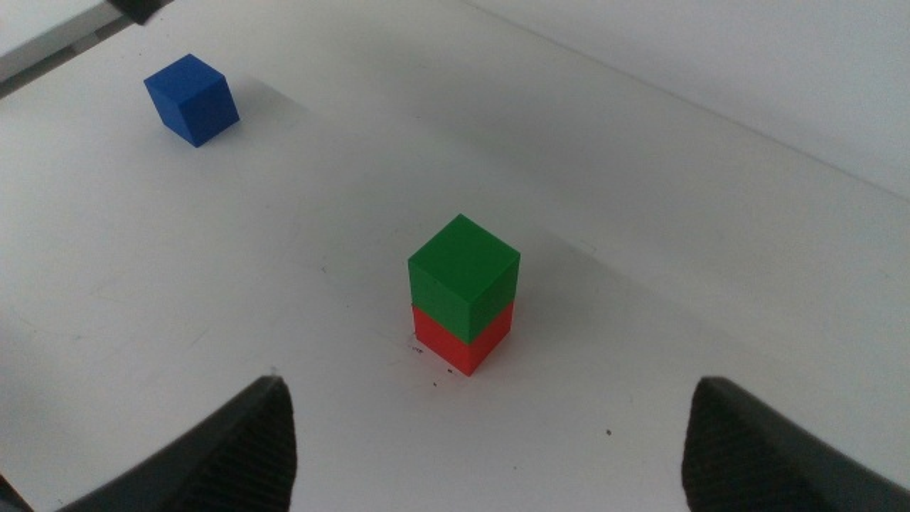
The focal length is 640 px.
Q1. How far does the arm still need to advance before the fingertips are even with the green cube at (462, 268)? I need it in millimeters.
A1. 261

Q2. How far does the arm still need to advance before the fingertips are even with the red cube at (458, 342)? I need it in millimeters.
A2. 280

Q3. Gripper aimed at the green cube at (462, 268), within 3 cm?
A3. nope

